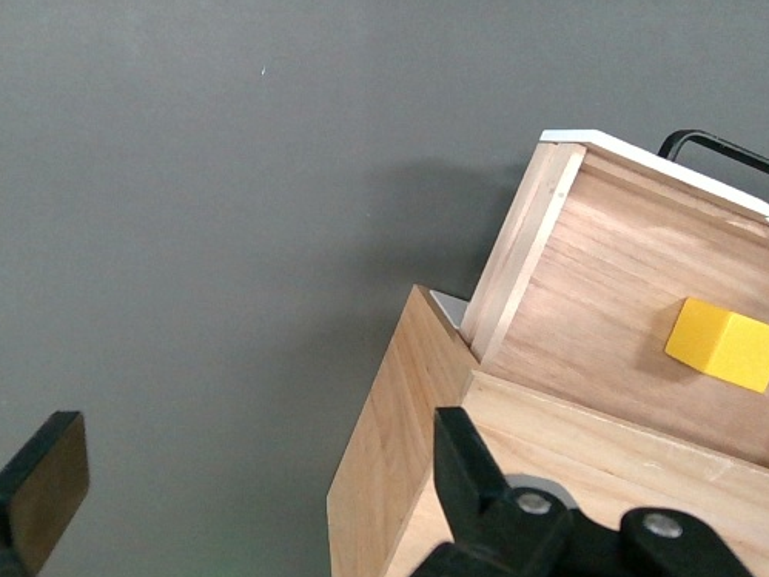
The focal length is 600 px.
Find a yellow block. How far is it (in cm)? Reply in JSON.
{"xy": [729, 346], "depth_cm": 42.4}
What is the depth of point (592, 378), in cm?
48.6
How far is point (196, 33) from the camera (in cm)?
55.1
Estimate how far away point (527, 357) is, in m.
0.485
